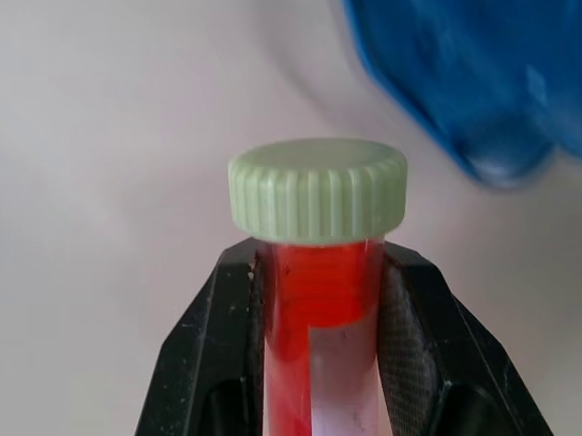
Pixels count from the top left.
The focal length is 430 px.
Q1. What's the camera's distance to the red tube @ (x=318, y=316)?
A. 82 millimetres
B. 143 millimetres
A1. A

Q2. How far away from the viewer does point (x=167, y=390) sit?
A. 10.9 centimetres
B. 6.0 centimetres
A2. B

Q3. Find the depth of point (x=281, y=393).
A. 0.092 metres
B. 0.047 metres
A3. A

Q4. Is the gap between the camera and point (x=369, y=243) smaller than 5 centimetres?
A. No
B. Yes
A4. A

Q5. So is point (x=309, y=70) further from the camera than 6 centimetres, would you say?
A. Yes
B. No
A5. A

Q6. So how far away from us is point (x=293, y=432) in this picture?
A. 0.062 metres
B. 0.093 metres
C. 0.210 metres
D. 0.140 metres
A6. B

